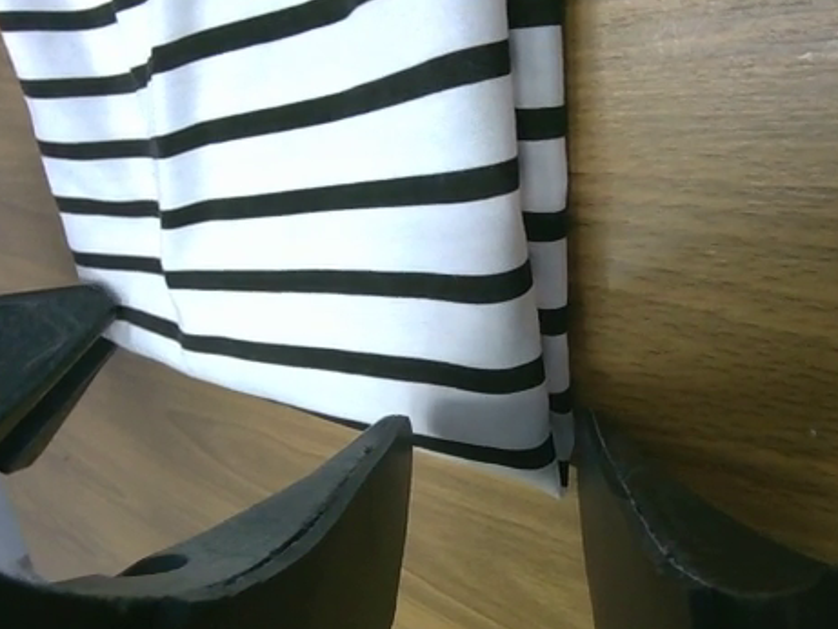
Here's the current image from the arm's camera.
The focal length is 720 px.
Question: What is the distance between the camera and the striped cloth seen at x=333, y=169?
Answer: roughly 5.8 inches

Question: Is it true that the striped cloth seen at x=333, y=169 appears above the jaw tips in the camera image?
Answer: yes

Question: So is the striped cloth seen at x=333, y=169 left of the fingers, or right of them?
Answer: left

